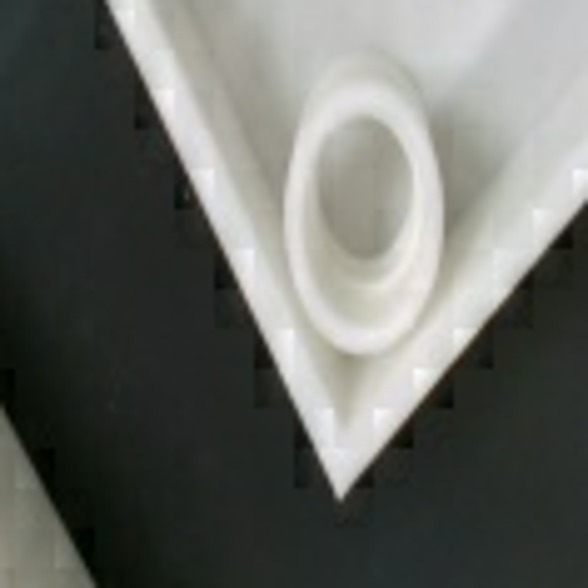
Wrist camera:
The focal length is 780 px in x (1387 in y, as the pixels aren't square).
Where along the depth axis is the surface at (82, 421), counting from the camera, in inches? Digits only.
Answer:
7.9
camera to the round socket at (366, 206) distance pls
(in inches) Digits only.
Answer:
7.1
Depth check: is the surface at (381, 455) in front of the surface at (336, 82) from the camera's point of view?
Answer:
no
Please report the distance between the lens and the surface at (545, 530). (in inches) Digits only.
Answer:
7.7
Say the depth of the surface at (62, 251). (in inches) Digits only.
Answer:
7.6
